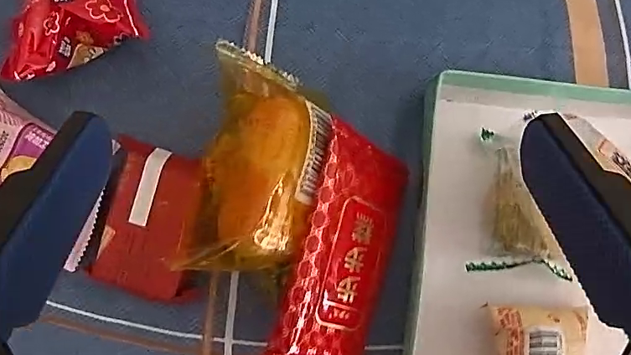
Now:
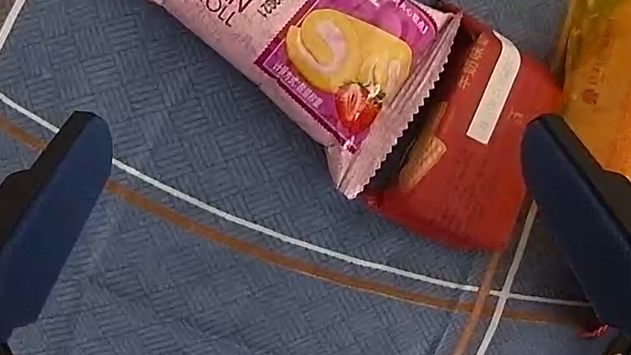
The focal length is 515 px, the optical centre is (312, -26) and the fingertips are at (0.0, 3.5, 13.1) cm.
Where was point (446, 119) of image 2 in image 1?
[113, 213]
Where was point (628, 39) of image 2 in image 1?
[231, 136]
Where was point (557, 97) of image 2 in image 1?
[192, 187]
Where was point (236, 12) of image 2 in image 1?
out of view
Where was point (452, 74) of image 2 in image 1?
[114, 183]
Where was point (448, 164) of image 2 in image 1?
[119, 243]
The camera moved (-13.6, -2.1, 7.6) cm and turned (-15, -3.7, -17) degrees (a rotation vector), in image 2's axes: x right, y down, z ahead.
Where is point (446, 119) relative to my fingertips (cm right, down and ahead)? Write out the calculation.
Same point in image 1: (113, 213)
Lens distortion: too large to triangulate
Depth by eye ≈ 14.9 cm
Right of the camera ≈ 4.1 cm
Down from the camera ≈ 4.4 cm
From the fingertips = (right, down, depth) − fingertips = (4.1, 4.4, 14.9) − (0.0, 3.5, 13.1) = (4.1, 0.9, 1.8) cm
Between the fingers? maybe
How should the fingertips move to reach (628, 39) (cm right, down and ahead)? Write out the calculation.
Same point in image 1: (231, 136)
Lens distortion: too large to triangulate
Depth by eye ≈ 15.0 cm
Right of the camera ≈ 10.7 cm
Down from the camera ≈ 2.2 cm
From the fingertips = (right, down, depth) − fingertips = (10.7, 2.2, 15.0) − (0.0, 3.5, 13.1) = (10.7, -1.3, 1.9) cm
Between the fingers? no
